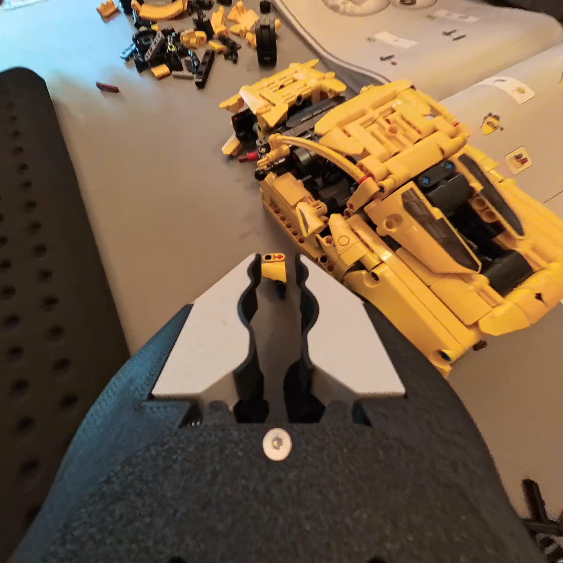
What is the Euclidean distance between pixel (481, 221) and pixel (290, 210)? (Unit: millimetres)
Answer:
106
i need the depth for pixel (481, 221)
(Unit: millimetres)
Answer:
128
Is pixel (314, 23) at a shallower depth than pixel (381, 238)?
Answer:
no
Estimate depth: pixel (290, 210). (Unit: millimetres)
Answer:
154
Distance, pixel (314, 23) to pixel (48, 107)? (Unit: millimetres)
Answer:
300
